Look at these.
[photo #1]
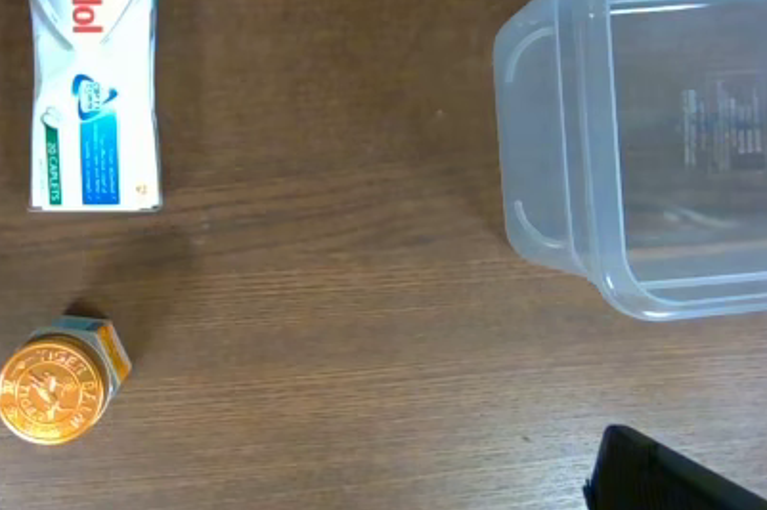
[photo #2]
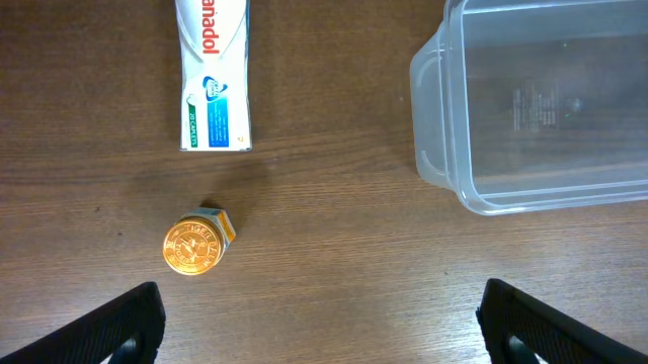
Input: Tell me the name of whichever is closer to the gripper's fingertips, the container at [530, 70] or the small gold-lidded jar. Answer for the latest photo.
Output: the small gold-lidded jar
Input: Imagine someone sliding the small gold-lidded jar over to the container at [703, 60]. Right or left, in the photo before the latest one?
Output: right
